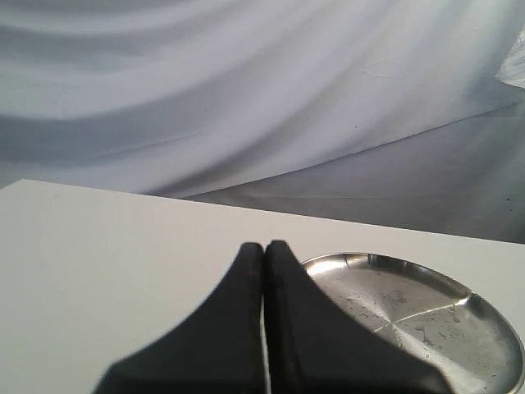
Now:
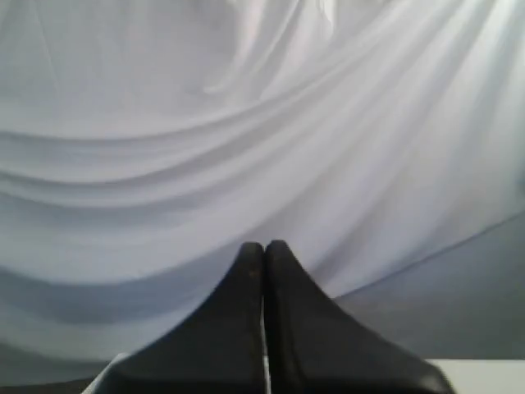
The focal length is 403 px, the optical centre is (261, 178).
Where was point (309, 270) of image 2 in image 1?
[248, 144]
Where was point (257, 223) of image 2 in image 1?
[201, 84]
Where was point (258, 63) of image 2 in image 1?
out of view
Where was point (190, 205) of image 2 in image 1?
[128, 48]
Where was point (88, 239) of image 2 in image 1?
[0, 63]
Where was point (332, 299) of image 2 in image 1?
[265, 177]
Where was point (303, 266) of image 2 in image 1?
[243, 139]
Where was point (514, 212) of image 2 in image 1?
[456, 118]
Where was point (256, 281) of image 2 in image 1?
on the gripper
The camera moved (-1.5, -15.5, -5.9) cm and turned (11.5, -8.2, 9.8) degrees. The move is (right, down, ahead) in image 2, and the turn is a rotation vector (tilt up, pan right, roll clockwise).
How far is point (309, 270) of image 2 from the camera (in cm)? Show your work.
Match in image 1: (248, 144)
Lens distortion: small
Corrected for the turn = (248, 144) rotated by (-11.5, 8.2, -9.8) degrees = (307, 223)
Shift in y = 223 - 270 = -47 px
Pixels from centre = 223 - 178 = 45 px
Depth = (focal length * move down - pixels from centre * move ahead) / shift = (403 * (-15.5) - 45 * (-5.9)) / (-47) = (-6246.5 - (-265.5)) / (-47) = -5981 / (-47) = 127.3 cm
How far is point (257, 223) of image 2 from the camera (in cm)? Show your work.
Match in image 1: (201, 84)
Lens distortion: small
Corrected for the turn = (201, 84) rotated by (-11.5, 8.2, -9.8) degrees = (252, 173)
Shift in y = 173 - 223 = -50 px
Pixels from centre = 173 - 178 = -5 px
Depth = (focal length * move down - pixels from centre * move ahead) / shift = (403 * (-15.5) - (-5) * (-5.9)) / (-50) = (-6246.5 - 29.5) / (-50) = -6276 / (-50) = 125.5 cm
